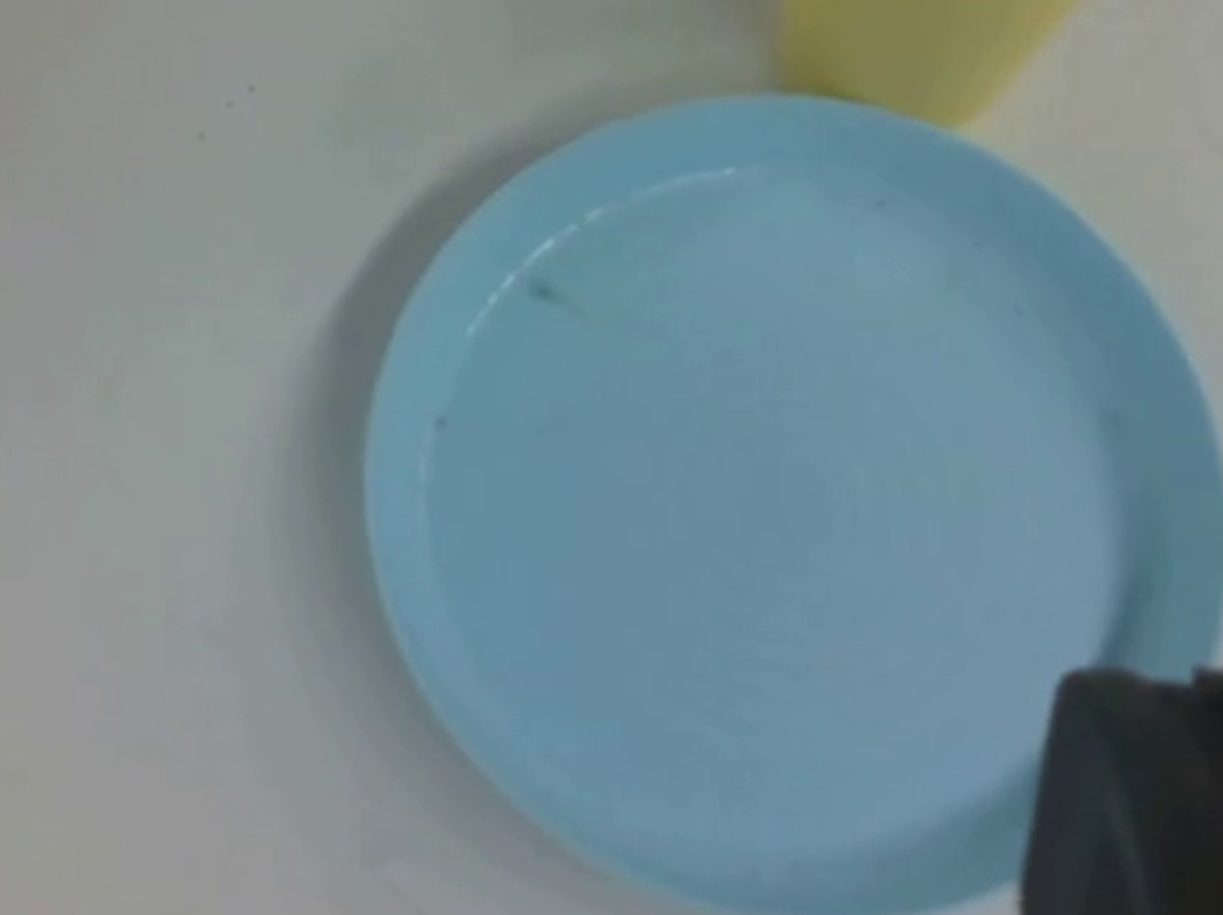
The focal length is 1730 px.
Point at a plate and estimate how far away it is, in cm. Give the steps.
Pixel: (788, 500)
Endpoints: (521, 807), (1048, 192)
Apparent span = sqrt((1048 - 521)**2 + (807 - 192)**2) = 810 px
True span ~ 19.4 cm
Distance from the camera = focal length * true span / apparent span = 1730 * 19.4 / 810 = 41.4 cm
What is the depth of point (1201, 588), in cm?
39.2
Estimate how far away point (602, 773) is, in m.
0.374
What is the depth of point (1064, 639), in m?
0.391
